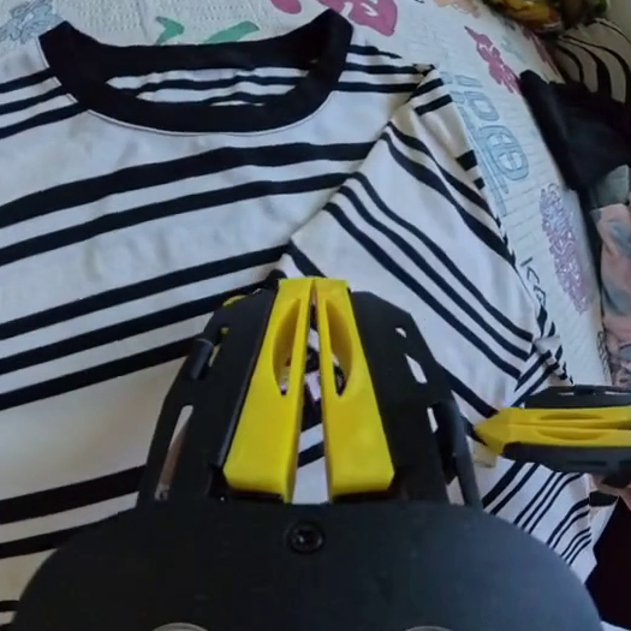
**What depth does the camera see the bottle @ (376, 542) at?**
There isn't a bottle in this view.

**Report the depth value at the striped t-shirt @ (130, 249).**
16.2 cm.

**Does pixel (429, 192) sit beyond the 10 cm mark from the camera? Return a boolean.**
True

